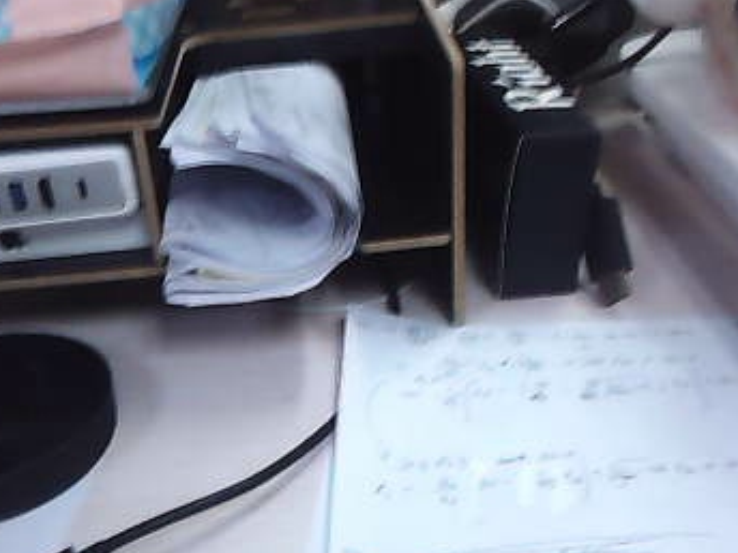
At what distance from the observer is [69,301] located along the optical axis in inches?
18.53

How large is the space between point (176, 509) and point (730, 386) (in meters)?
0.215

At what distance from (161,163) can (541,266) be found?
0.572 ft

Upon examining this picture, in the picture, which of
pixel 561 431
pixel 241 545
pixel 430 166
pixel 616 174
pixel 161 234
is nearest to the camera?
pixel 241 545

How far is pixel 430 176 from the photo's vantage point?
454 mm

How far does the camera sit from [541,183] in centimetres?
42.2

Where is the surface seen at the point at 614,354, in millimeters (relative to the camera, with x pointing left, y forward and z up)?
(-101, 408, -32)

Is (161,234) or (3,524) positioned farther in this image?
(161,234)

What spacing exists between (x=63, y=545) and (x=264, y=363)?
4.71 inches

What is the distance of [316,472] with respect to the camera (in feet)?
1.162

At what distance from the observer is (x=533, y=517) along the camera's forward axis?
32.8cm

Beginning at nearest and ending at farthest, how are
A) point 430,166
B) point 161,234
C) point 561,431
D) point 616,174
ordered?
point 561,431 < point 161,234 < point 430,166 < point 616,174

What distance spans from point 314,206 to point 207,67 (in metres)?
0.118

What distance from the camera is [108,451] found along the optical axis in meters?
0.368

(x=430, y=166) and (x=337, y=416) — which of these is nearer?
(x=337, y=416)

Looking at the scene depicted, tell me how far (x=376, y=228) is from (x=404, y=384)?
69 millimetres

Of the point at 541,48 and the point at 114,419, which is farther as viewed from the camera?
the point at 541,48

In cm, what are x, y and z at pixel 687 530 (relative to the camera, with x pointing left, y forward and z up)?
(-10.2, 32.1, -8.2)

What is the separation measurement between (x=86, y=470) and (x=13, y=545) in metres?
0.039

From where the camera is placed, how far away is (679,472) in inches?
13.56

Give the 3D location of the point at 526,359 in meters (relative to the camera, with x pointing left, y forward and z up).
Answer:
(-0.065, 0.408, -0.034)

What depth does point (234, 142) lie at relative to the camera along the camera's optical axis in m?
0.353

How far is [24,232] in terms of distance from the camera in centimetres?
40.7
